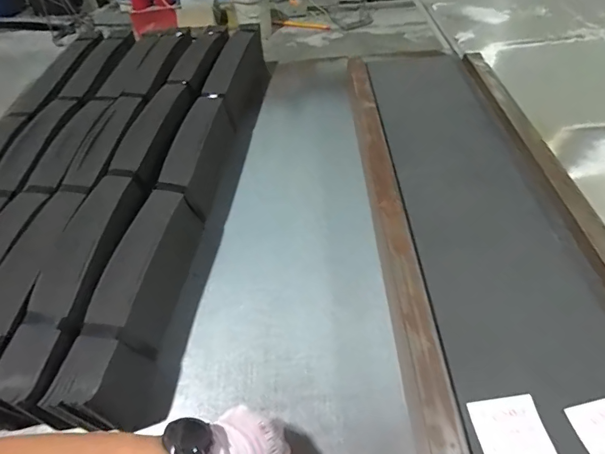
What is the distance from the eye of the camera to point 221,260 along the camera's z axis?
0.684 metres

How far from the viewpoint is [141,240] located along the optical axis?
570 mm

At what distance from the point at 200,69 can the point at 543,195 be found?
794 mm

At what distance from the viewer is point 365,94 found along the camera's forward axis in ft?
2.837

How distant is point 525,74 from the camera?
1.178 metres

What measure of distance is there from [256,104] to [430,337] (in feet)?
2.441

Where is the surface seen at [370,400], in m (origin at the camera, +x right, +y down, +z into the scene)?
(0.091, 0.232, 0.516)

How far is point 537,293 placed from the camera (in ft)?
1.849

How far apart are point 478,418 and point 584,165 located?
603 mm

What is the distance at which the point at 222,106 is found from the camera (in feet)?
2.769

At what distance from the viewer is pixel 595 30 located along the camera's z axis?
1147 mm

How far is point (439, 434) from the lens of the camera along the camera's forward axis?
1.381 feet

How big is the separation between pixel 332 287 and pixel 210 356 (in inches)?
8.51

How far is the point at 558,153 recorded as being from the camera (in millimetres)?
807

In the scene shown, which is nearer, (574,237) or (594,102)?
(574,237)

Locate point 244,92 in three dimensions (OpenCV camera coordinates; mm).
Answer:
(-143, -333, 958)

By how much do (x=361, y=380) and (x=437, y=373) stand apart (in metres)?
0.112

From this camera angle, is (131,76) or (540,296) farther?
(131,76)

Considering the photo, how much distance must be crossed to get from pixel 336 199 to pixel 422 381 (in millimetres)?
388

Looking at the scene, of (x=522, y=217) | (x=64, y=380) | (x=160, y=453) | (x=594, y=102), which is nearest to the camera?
(x=160, y=453)

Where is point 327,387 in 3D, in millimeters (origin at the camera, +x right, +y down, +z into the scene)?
(34, 222, 534)

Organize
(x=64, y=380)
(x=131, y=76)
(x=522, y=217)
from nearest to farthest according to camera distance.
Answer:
(x=64, y=380) < (x=522, y=217) < (x=131, y=76)

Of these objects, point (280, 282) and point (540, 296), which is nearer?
point (540, 296)
